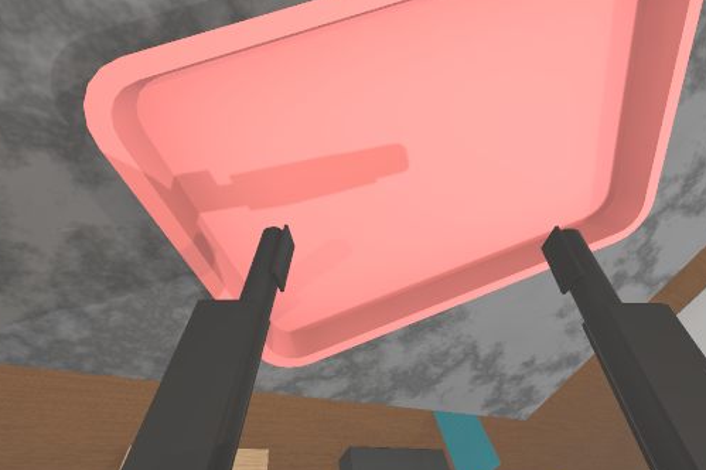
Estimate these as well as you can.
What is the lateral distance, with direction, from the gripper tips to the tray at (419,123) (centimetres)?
Right 0.5 centimeters.
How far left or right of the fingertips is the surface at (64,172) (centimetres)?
Left 15.9 centimeters.
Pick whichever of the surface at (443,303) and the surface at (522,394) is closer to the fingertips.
The surface at (443,303).
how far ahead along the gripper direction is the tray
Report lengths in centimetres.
Roughly 6.7 centimeters.
